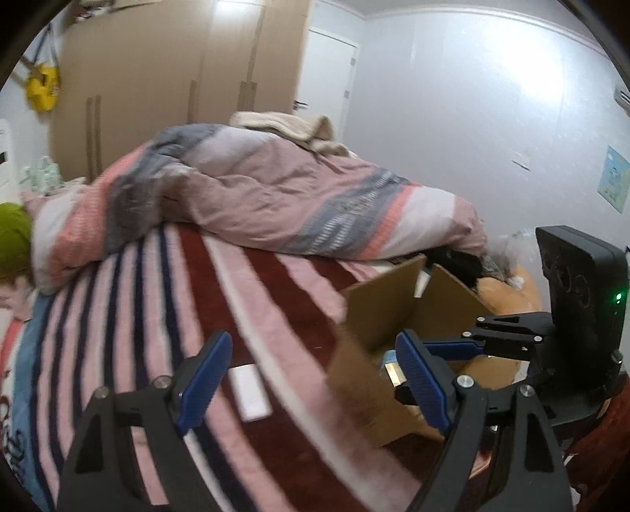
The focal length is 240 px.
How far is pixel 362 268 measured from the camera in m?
0.596

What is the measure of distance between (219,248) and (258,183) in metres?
0.212

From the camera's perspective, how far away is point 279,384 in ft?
1.052

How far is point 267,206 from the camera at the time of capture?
2.024 ft

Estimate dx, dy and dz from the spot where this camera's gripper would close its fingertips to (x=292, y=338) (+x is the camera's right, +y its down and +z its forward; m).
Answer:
(-0.034, 0.083, 0.261)

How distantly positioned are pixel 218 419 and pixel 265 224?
17.91 inches

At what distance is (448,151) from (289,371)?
2.228m

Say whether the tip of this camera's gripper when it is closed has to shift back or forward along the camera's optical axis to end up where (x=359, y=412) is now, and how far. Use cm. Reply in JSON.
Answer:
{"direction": "forward", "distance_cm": 13.4}

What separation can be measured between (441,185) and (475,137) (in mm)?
577

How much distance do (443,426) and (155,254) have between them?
0.666 metres

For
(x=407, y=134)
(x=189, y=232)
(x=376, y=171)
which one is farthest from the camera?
(x=407, y=134)

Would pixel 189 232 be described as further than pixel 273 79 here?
No

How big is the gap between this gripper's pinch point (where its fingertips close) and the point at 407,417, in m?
0.146

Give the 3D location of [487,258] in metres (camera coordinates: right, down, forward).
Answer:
(0.523, -0.027, 0.588)

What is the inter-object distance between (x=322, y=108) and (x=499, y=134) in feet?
6.413

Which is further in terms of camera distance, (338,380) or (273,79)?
(273,79)

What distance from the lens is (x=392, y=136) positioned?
7.137 feet

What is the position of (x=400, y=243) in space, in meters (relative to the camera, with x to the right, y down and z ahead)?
(0.224, -0.063, 0.590)

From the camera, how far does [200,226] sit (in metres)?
0.678

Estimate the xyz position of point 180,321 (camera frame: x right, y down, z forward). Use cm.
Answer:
(-24.0, 9.8, 38.5)

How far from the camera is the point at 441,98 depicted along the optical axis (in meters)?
1.590

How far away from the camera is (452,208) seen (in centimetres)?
59.6

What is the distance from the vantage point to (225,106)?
4.873 ft

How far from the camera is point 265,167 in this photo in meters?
0.680

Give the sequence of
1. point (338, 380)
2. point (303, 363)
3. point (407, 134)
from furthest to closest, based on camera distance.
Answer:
point (407, 134) → point (303, 363) → point (338, 380)

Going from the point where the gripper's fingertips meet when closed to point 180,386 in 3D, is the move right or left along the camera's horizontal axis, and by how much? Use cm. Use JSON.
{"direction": "left", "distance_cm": 5.0}

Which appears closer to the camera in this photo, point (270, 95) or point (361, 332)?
point (361, 332)
